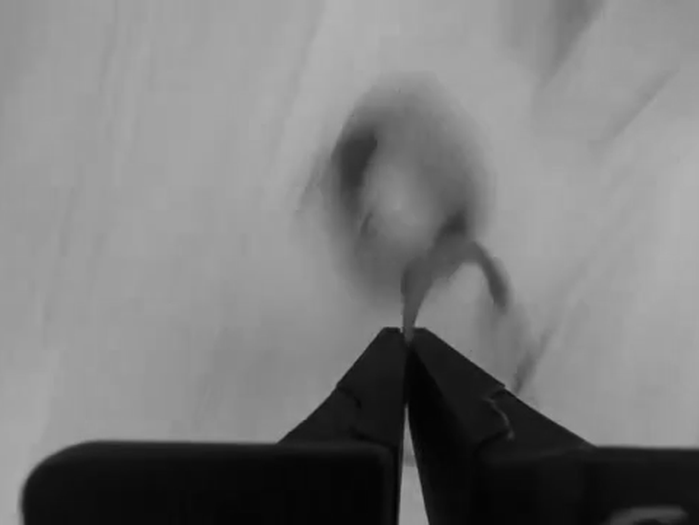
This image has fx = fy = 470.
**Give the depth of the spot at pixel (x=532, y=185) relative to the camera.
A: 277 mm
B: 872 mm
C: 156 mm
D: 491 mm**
C

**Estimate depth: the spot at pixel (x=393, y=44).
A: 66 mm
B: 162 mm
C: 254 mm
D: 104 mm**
B

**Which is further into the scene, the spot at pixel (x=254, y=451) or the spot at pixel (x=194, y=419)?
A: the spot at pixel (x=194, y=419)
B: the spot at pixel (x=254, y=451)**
A

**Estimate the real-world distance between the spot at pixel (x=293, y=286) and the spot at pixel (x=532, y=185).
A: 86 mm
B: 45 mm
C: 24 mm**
A

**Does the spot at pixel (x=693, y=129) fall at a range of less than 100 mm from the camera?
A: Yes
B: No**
B

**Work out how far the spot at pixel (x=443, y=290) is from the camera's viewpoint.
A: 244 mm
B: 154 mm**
B

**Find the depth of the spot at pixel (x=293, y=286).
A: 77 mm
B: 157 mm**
B

